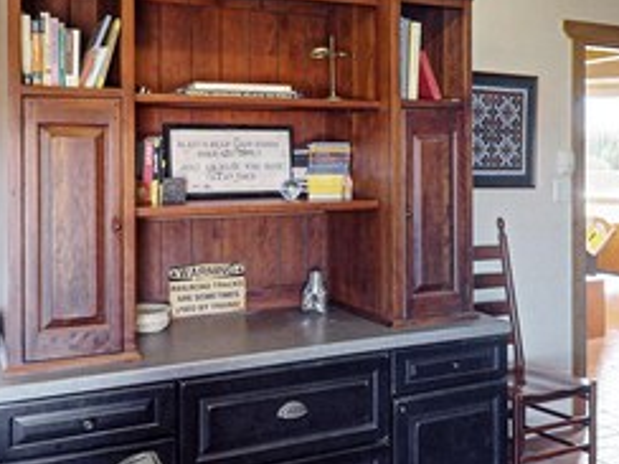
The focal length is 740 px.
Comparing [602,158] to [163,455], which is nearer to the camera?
[163,455]

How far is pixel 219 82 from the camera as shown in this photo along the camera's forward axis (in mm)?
2842

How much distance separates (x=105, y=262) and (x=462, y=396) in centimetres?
142

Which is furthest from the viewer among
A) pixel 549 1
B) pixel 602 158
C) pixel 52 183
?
pixel 602 158

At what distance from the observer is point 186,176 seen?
2.77 meters

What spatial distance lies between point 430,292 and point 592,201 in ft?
25.3

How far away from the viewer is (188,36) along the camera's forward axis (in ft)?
9.14

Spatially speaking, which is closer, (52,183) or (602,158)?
(52,183)

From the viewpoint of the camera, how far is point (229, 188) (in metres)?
2.85

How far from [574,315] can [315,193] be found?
179 cm

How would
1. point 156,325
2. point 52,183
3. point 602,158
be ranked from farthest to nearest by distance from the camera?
point 602,158, point 156,325, point 52,183

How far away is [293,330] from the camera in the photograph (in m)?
2.71

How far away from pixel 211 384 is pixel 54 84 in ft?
3.44

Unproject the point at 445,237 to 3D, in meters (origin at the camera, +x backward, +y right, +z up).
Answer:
(-2.89, 0.51, -0.01)

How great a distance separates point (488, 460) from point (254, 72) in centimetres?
174

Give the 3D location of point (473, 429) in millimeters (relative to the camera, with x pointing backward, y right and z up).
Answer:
(-2887, 601, -721)

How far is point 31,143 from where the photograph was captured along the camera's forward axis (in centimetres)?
212

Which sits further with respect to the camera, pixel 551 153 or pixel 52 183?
pixel 551 153

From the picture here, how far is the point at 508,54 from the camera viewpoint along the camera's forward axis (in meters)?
3.63

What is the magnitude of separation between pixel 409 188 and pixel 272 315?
2.40ft

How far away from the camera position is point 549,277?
3848mm

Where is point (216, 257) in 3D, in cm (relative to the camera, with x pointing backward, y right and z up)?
(-295, -38, -9)

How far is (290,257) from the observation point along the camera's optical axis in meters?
3.10
